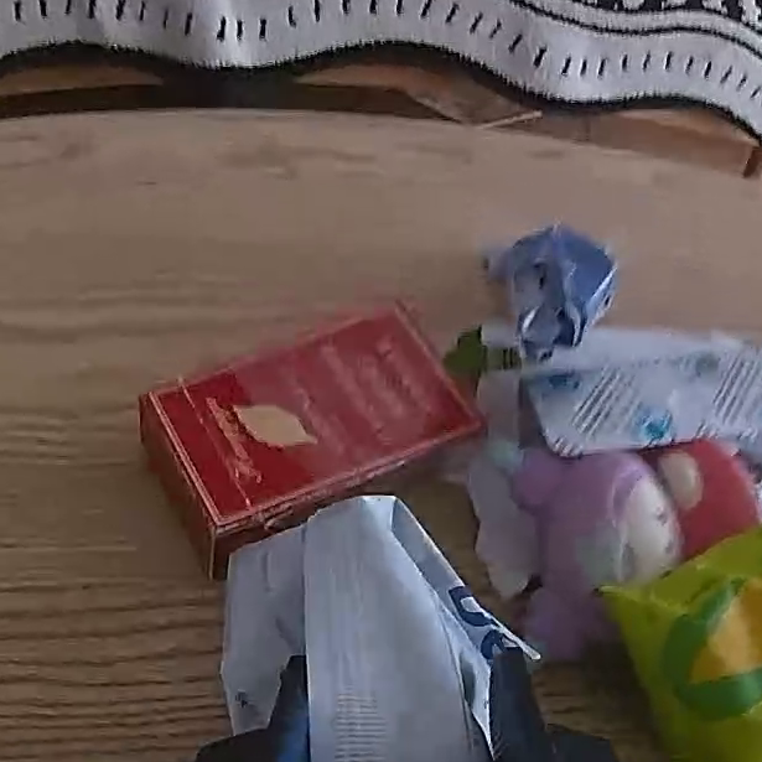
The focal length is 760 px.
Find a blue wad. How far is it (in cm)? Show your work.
Location: (556, 279)
Endpoints: (504, 309), (616, 263)
Span in pixels = sqrt((616 - 504)^2 + (309 - 263)^2) = 121 px
True span: about 3.5 cm
Distance = focal length * true span / span in pixels = 760 * 3.5 / 121 = 22.0 cm
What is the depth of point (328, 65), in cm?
77.9
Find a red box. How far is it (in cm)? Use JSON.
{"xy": [309, 428], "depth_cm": 21.0}
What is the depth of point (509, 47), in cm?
79.9
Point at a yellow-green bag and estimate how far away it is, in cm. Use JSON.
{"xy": [755, 675], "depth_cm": 15.9}
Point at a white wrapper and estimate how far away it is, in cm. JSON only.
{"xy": [395, 675], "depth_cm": 11.6}
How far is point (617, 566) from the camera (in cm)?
18.5
